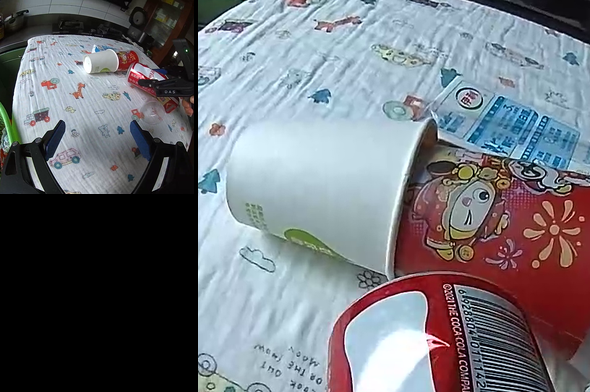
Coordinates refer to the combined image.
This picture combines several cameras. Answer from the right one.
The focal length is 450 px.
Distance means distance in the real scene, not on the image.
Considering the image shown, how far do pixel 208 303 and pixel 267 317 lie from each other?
1.24 inches

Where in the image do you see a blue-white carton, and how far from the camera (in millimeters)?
[514,131], 232 millimeters

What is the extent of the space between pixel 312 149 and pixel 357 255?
4.8cm

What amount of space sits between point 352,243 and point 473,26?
0.320 m

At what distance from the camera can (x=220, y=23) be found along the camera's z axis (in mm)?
392

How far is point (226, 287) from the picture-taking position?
7.86 inches

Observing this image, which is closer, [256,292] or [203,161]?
[256,292]

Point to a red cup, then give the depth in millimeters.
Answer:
(521, 244), 147 millimeters

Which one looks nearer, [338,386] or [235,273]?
[338,386]

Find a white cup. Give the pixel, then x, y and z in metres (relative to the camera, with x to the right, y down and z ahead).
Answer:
(322,193), at (-0.028, -0.002, 0.177)

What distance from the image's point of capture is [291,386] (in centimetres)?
17.0

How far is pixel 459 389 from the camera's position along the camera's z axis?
8.7cm

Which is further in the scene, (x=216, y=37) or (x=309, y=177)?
(x=216, y=37)

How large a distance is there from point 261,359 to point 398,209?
0.087 metres

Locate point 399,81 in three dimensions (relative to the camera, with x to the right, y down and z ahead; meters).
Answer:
(0.002, -0.087, 0.330)

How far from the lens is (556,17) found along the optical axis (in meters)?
0.589

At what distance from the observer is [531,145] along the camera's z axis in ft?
0.742

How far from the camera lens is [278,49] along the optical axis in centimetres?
35.5

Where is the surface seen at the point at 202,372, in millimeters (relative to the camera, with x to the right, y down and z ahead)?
(-86, 71, 170)

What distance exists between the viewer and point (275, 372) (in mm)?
174
